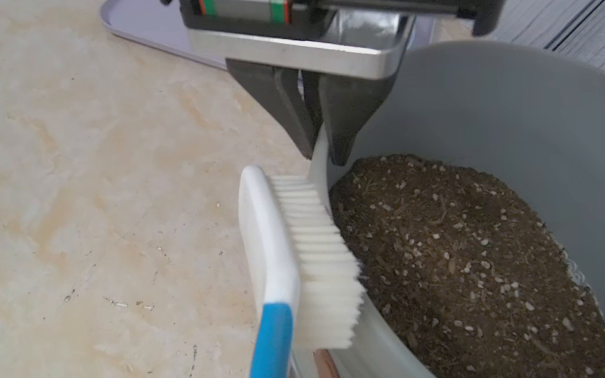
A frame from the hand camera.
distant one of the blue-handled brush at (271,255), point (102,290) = point (102,290)
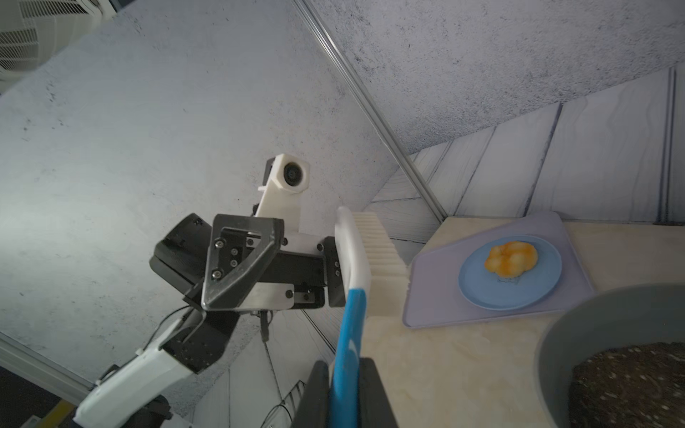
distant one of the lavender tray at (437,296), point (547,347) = lavender tray at (437,296)
